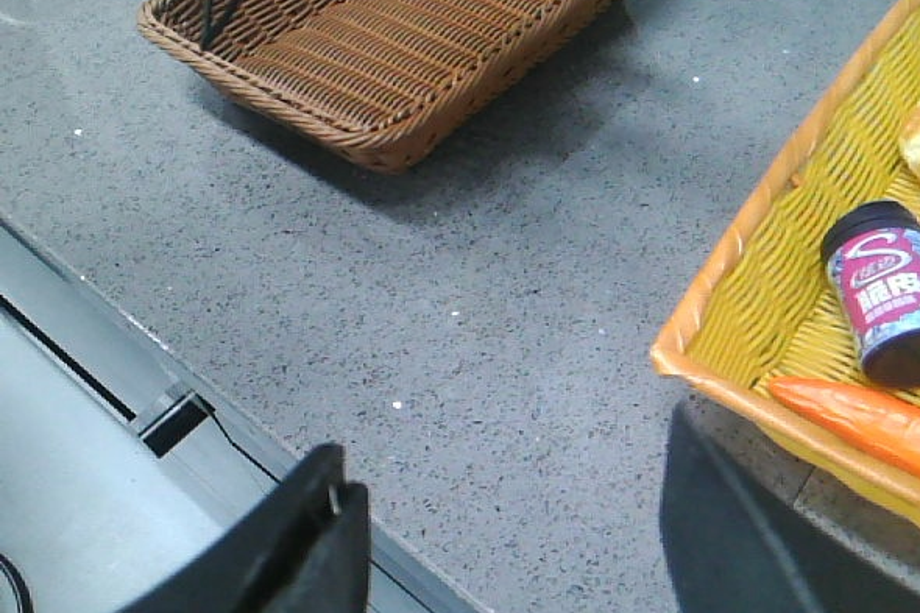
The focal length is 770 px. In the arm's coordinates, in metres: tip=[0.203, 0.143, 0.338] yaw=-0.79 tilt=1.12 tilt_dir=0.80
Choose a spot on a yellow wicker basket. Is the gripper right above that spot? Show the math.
Yellow wicker basket: pixel (757, 317)
Spot straight below the gripper: below the image
Error right in the image ≈ 0.109 m
Error up in the image ≈ 0.180 m
Image right, in the arm's axes = (cos(yaw), sin(yaw)) = (cos(-0.79), sin(-0.79)) = (0.704, -0.710)
Image up, in the arm's axes = (-sin(yaw), cos(yaw)) = (0.710, 0.704)
Move = error right * image right + error up * image up = 0.109 * (0.704, -0.710) + 0.180 * (0.710, 0.704) = (0.205, 0.049) m
Goal = tip + move = (0.203, 0.143) + (0.205, 0.049) = (0.408, 0.192) m
Length of the move = sqrt(0.205^2 + 0.049^2) = 0.211 m
Lined up (within 0.02 m)? 0.211 >= 0.02, so no
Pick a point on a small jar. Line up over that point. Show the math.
Small jar: pixel (878, 258)
Spot straight below the gripper: below the image
Error right in the image ≈ 0.166 m
Error up in the image ≈ 0.197 m
Image right, in the arm's axes = (cos(yaw), sin(yaw)) = (cos(-0.79), sin(-0.79)) = (0.704, -0.710)
Image up, in the arm's axes = (-sin(yaw), cos(yaw)) = (0.710, 0.704)
Move = error right * image right + error up * image up = 0.166 * (0.704, -0.710) + 0.197 * (0.710, 0.704) = (0.257, 0.021) m
Goal = tip + move = (0.203, 0.143) + (0.257, 0.021) = (0.460, 0.164) m
Length of the move = sqrt(0.257^2 + 0.021^2) = 0.258 m
Lined up already (within 0.02 m)? 0.258 >= 0.02, so no
